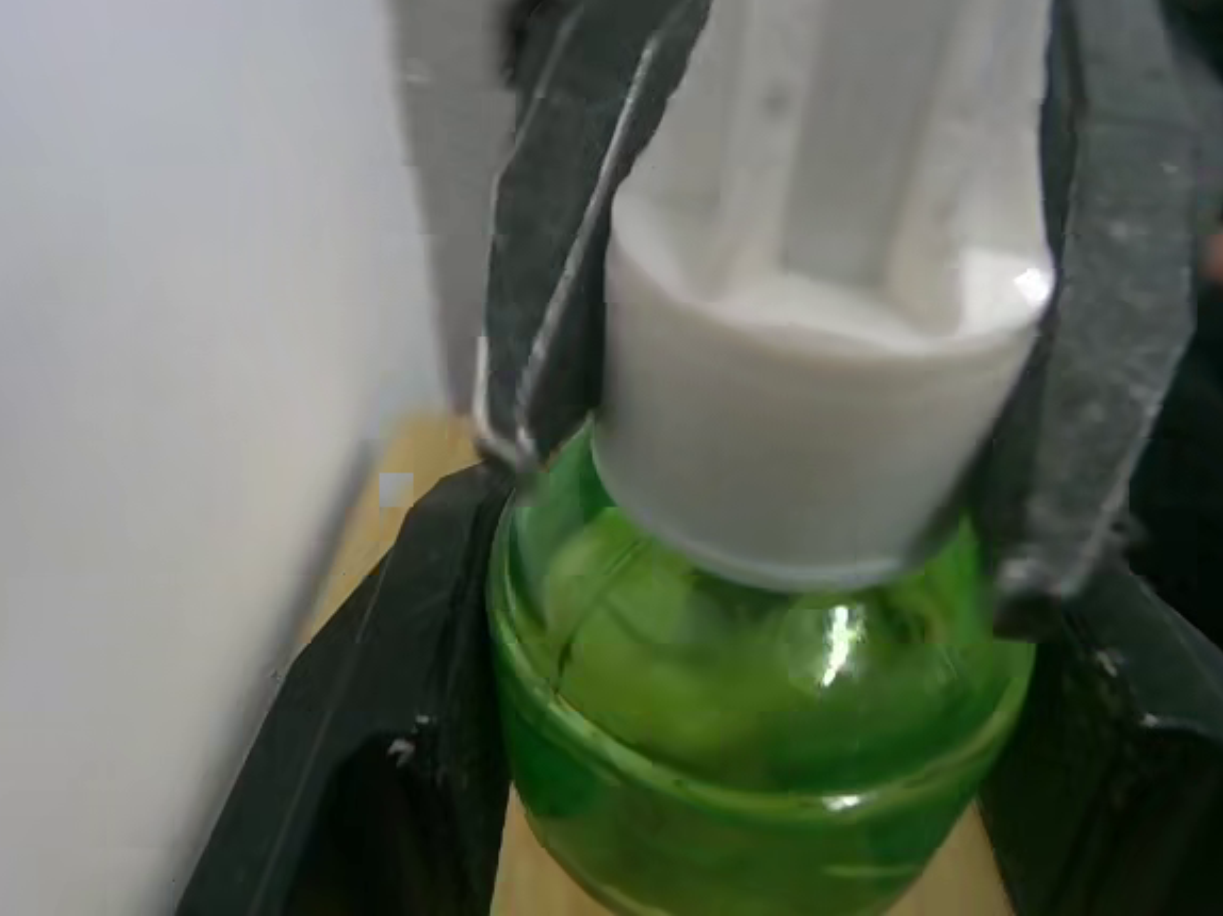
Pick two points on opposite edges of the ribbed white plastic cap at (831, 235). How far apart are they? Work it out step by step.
Real size ≈ 2.8 cm
Endpoints: (613, 219), (1045, 251)
Size in the image = sqrt((1045 - 613)^2 + (251 - 219)^2) = 433 px
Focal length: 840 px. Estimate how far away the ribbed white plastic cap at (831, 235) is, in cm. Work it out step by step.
Depth = focal length * real size / size in the image = 840 * 2.8 / 433 = 5.4 cm
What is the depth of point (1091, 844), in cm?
6.2
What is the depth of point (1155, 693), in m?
0.06
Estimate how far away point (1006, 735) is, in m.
0.07
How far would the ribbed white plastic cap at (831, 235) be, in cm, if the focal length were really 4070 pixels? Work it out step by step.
Depth = focal length * real size / size in the image = 4070 * 2.8 / 433 = 26.3 cm
